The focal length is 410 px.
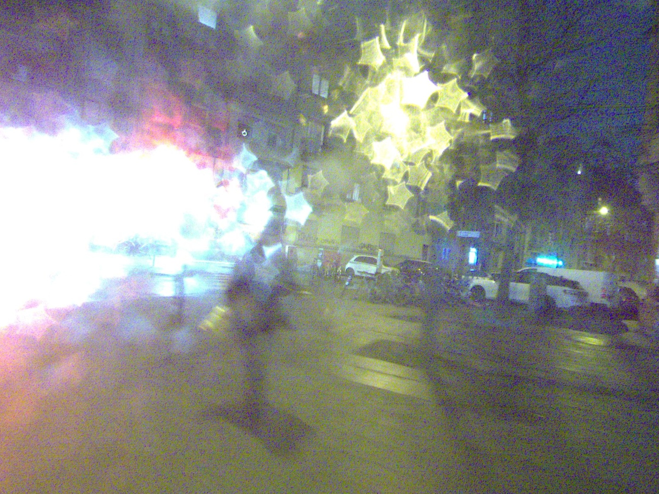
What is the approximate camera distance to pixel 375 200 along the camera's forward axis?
105ft

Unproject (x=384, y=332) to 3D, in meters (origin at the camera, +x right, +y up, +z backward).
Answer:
(1.04, -1.54, -7.54)

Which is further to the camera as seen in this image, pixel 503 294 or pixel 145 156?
pixel 145 156

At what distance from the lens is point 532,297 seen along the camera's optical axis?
46.0 ft

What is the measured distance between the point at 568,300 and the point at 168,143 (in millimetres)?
20540

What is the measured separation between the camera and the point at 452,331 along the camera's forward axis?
8.34 metres

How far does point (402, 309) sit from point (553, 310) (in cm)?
712

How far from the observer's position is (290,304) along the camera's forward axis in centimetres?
366

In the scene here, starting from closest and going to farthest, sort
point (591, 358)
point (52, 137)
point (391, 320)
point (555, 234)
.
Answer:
point (591, 358) < point (391, 320) < point (52, 137) < point (555, 234)

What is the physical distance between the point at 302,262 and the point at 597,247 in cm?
6911

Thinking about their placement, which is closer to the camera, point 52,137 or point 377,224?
point 52,137

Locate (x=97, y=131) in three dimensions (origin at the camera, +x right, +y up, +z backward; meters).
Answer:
(-11.43, 5.46, -20.59)

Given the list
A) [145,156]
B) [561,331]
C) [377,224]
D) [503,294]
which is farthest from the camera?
[377,224]

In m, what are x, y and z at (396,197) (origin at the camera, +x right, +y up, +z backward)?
(5.56, 3.94, -33.63)

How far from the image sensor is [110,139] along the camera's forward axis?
20.9m

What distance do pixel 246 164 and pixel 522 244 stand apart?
34.4 metres

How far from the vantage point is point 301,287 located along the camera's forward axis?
3604mm

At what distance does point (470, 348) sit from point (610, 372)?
203 centimetres

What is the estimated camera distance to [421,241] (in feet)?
117

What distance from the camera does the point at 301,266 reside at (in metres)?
3.60

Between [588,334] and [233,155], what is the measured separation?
20.7 metres

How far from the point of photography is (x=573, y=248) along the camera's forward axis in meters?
54.8

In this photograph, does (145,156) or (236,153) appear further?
(236,153)
